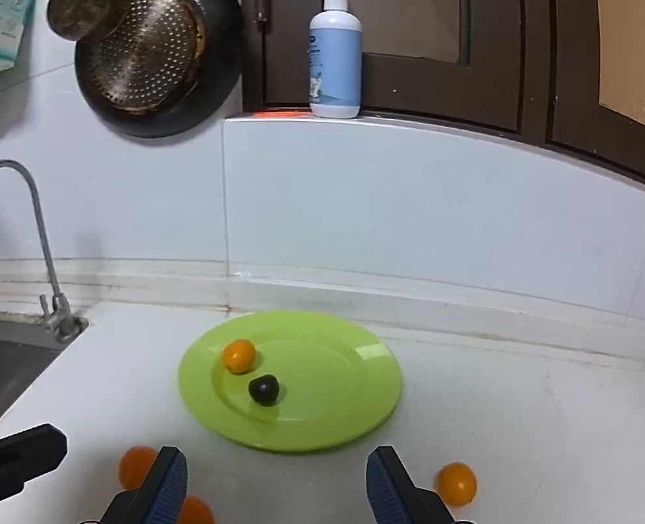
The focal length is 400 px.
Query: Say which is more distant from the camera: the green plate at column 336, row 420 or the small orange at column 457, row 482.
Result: The green plate
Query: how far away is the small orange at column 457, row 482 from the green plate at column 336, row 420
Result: 11.8cm
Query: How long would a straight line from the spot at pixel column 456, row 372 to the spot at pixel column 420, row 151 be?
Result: 24.9cm
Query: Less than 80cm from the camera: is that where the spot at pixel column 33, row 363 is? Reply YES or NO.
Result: YES
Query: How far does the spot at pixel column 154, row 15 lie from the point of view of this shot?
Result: 35.3cm
